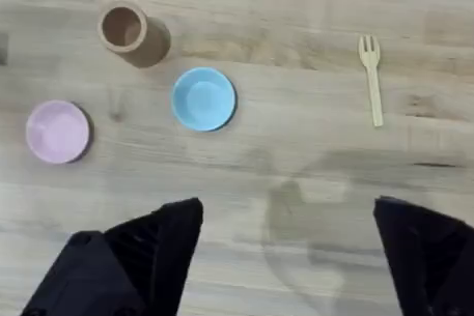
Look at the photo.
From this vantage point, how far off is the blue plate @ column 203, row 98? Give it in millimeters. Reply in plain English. The camera is separated from the blue plate @ column 203, row 98 by 476 mm.
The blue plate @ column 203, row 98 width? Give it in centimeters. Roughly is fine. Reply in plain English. A gripper closing on the blue plate @ column 203, row 98 needs an opening of about 8 cm.
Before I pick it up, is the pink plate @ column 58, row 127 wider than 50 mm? yes
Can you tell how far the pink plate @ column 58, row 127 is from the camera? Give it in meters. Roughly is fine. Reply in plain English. The z-distance from the camera to the pink plate @ column 58, row 127 is 0.48 m.
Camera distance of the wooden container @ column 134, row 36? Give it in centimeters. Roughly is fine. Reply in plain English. From where the picture was taken, the wooden container @ column 134, row 36 is about 46 cm away.
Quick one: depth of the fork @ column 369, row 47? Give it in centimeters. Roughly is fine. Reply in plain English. Seen from the camera, the fork @ column 369, row 47 lies at a depth of 48 cm.
